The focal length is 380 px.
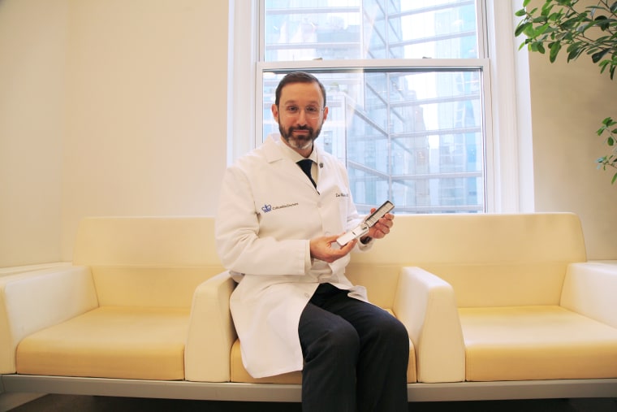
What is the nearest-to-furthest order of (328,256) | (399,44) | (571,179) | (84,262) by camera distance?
(328,256)
(84,262)
(571,179)
(399,44)

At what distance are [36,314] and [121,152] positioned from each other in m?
1.21

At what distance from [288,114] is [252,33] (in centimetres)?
148

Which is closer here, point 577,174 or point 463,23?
point 577,174

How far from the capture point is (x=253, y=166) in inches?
63.5

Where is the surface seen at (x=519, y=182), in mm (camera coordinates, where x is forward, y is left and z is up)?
(2609, -1434, 160)

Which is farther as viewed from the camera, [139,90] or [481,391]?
[139,90]

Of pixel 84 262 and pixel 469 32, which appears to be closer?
pixel 84 262

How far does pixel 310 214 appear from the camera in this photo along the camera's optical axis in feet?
5.16

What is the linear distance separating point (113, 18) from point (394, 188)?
2227 millimetres

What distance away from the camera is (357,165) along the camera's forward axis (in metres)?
2.76

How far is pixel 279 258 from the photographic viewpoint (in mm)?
1407

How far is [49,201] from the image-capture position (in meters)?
2.39

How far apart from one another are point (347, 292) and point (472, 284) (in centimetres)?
75

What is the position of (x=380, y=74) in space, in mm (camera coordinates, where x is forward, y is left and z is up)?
(2793, -524, 958)

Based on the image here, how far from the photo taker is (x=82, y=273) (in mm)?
1929

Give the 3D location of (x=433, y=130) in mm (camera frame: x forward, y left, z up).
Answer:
(2775, -902, 547)

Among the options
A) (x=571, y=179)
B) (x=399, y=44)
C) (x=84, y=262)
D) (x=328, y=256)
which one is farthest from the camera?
(x=399, y=44)

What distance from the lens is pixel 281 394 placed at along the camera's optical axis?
1.39 meters

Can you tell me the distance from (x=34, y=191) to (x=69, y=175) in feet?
0.81

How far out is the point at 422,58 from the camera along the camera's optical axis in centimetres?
272

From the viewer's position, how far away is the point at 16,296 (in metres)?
1.48

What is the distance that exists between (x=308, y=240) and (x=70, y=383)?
3.43 ft
